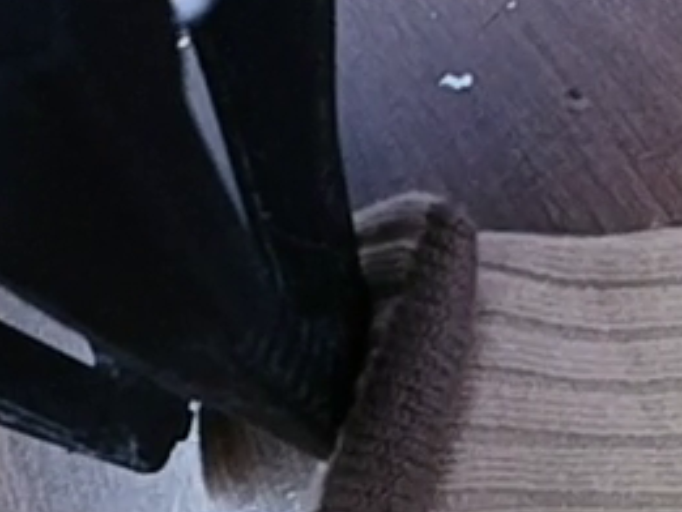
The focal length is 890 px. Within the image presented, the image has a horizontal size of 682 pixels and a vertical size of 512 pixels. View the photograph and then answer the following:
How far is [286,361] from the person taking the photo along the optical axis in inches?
3.31

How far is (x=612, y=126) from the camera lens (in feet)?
0.38

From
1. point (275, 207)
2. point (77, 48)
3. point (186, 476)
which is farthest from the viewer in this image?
point (186, 476)

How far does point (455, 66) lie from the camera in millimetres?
130

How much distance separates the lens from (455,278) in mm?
111

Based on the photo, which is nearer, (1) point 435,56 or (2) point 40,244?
(2) point 40,244

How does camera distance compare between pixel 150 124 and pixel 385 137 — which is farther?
pixel 385 137

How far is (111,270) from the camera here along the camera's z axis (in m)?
0.06

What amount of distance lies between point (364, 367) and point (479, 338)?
0.01m

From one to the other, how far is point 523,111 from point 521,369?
38 mm

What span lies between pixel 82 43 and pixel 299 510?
0.08 m

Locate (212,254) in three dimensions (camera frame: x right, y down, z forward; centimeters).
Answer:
(-0.9, 0.0, 6.5)

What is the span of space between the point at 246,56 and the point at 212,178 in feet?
0.10

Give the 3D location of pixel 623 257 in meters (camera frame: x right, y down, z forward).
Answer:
(0.035, 0.000, 0.106)

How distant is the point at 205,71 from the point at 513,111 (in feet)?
0.16

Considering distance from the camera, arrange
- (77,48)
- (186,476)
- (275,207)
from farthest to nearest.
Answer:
(186,476)
(275,207)
(77,48)

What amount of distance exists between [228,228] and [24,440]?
89mm

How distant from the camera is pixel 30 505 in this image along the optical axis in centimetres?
13.2

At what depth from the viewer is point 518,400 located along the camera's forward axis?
4.08 inches

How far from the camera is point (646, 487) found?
0.308 feet

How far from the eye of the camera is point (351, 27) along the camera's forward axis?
142mm

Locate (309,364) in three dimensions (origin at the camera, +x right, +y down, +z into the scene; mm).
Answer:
(-3, 11, 90)

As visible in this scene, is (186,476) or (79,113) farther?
(186,476)
